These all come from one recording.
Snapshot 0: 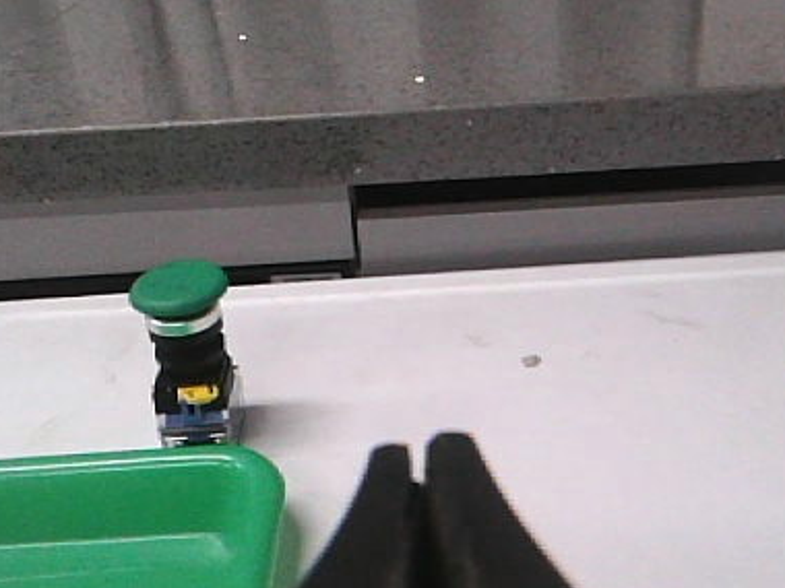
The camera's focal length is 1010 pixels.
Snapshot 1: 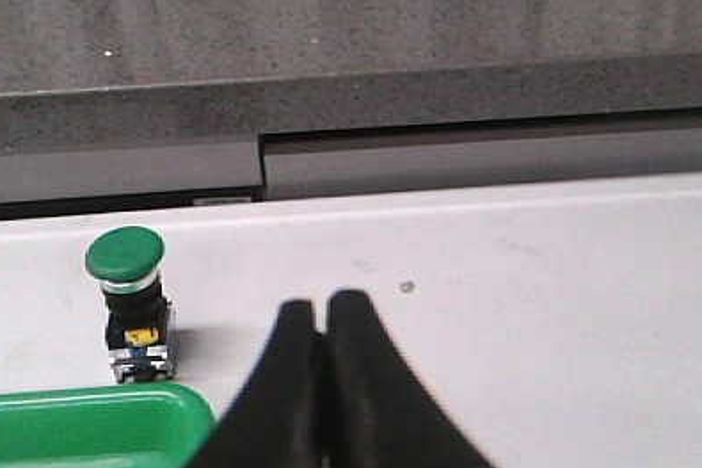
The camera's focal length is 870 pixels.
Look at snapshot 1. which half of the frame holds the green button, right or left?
left
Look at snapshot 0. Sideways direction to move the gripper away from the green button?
right
